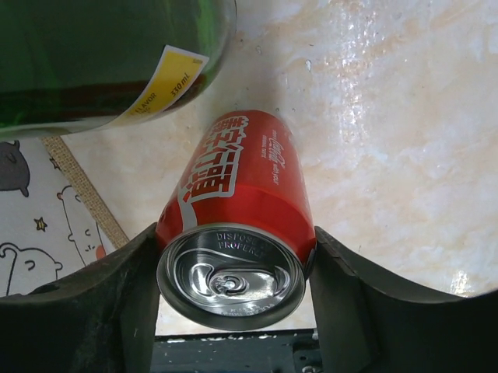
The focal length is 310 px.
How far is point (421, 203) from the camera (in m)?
0.220
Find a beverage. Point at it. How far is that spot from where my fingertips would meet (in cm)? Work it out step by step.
Where the fingertips would meet: pixel (241, 230), depth ≈ 14.9 cm
Beverage: pixel (236, 232), depth ≈ 9.9 cm
Forward = object depth - fingertip depth = 9.9 - 14.9 = -5.0 cm
Right of the fingertips ≈ 0.0 cm
Down from the fingertips ≈ -0.6 cm
Distance = √(forward² + right² + down²) = √((-5.0)² + 0.0² + (-0.6)²) = 5.0 cm
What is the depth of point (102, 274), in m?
0.082
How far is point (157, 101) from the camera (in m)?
0.083
